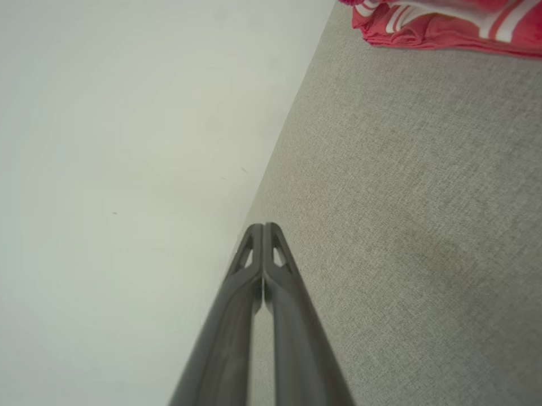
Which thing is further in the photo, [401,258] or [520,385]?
[401,258]

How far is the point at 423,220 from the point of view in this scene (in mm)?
167

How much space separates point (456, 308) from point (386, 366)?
0.059 metres

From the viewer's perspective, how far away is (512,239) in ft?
0.403

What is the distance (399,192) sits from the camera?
187 millimetres

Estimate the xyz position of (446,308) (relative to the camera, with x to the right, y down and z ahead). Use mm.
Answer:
(94, 56, 140)

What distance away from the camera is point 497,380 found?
112 mm

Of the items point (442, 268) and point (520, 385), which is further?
point (442, 268)

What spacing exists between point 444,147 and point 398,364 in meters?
0.134

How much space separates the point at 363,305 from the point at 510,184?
114 mm

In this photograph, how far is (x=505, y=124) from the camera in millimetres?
139

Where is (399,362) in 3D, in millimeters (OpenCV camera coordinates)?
(77, 95, 155)

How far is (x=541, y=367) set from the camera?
10.1 centimetres

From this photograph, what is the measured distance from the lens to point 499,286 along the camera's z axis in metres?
0.122

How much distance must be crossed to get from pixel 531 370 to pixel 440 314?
0.144ft

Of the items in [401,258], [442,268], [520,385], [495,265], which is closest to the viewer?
[520,385]

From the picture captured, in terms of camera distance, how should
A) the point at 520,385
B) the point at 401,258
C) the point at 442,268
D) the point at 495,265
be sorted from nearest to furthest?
the point at 520,385 < the point at 495,265 < the point at 442,268 < the point at 401,258

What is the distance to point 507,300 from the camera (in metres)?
0.118

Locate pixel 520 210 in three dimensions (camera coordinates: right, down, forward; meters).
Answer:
(0.116, 0.003, 0.124)

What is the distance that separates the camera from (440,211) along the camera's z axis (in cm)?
15.9

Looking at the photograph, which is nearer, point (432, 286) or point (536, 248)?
point (536, 248)

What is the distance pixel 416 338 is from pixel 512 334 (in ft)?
0.160

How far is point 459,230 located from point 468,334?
5.3 centimetres
